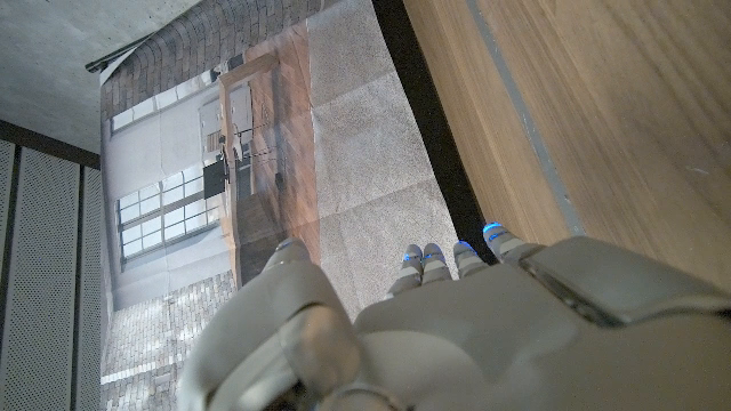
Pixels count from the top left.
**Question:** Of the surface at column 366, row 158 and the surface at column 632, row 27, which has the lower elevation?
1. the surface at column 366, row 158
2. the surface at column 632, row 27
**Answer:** 2. the surface at column 632, row 27

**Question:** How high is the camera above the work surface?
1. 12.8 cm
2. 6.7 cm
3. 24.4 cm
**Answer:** 1. 12.8 cm

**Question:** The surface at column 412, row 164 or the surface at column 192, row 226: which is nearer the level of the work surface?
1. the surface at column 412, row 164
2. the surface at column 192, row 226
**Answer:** 1. the surface at column 412, row 164

